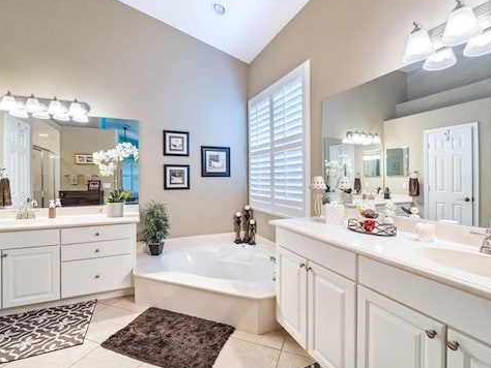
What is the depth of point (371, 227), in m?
1.671
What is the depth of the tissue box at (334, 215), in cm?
200.8
